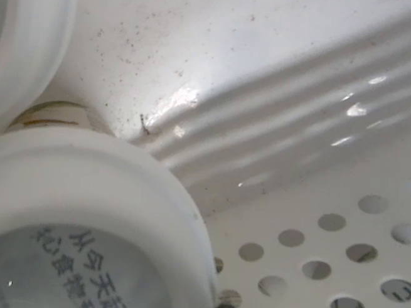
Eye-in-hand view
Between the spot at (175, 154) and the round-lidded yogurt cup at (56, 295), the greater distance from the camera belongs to the spot at (175, 154).
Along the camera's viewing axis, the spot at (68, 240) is 8.1 cm out.
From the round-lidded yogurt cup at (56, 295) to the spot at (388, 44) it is 14.9 cm.
